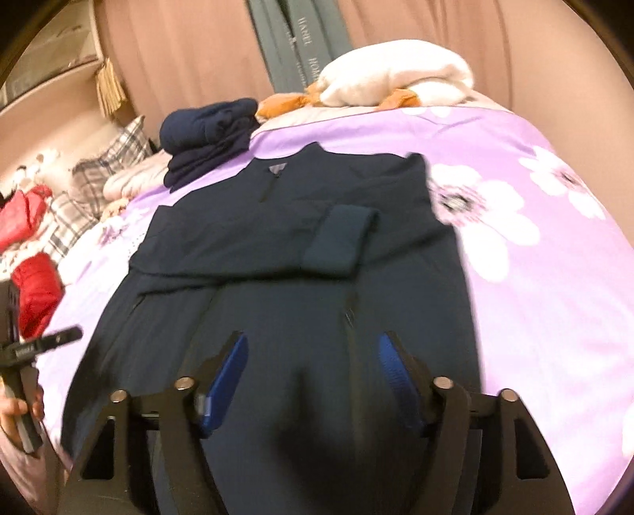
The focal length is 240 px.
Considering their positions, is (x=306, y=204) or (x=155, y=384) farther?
(x=306, y=204)

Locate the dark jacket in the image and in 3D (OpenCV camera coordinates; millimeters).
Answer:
(301, 309), at (-13, 36, 223)

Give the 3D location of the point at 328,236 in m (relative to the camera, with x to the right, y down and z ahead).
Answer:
(0.013, -0.036, 0.255)

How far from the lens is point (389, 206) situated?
0.887 ft

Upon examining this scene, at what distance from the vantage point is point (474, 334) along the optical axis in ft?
0.55

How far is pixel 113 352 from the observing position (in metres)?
0.24

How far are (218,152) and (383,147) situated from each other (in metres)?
0.44

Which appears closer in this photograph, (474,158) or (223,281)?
(223,281)

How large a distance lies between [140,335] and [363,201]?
0.34 meters

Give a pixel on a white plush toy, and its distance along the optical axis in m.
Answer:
[396,79], 0.484 m

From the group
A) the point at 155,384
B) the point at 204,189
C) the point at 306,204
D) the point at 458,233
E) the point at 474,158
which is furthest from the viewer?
the point at 204,189

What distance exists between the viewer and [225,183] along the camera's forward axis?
1.672ft

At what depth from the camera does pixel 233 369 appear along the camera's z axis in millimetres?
89

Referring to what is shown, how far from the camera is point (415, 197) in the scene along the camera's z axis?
0.27 m

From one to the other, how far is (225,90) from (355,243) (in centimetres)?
139.3

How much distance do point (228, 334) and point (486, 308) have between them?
248mm

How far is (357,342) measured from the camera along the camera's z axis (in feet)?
0.60

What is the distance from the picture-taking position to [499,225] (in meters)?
0.24

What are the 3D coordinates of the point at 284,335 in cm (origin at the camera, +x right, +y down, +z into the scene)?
(-2.7, 5.6, 20.5)

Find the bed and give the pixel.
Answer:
(535, 131)
